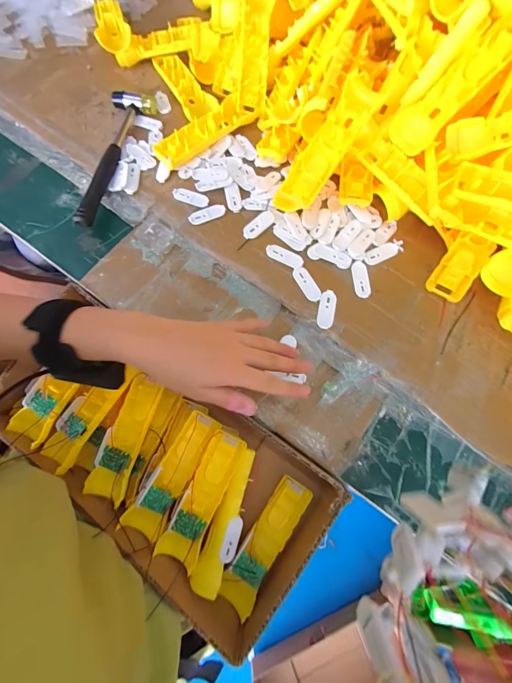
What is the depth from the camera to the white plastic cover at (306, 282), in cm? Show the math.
Edges: (295, 268), (318, 301)
Physical span across the view ~ 5.0 cm
Span in pixels = sqrt((318 - 295)**2 + (301 - 268)**2) = 40 px
Focal length ~ 310 px
Distance = focal length * physical span / span in pixels = 310 * 5.0 / 40 = 38.8 cm
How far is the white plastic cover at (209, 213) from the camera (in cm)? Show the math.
Edges: (188, 221), (225, 208)
Physical span across the view ~ 5.3 cm
Span in pixels = sqrt((225 - 188)**2 + (221 - 208)**2) = 39 px
Distance = focal length * physical span / span in pixels = 310 * 5.3 / 39 = 42.1 cm
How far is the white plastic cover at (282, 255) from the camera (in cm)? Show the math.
Edges: (266, 248), (303, 265)
Physical span across the view ~ 5.3 cm
Span in pixels = sqrt((303 - 266)**2 + (265 - 248)**2) = 41 px
Distance = focal length * physical span / span in pixels = 310 * 5.3 / 41 = 40.1 cm
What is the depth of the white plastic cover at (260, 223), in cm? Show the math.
Edges: (244, 238), (273, 213)
Physical span across the view ~ 5.0 cm
Span in pixels = sqrt((273 - 244)**2 + (238 - 213)**2) = 38 px
Distance = focal length * physical span / span in pixels = 310 * 5.0 / 38 = 40.8 cm
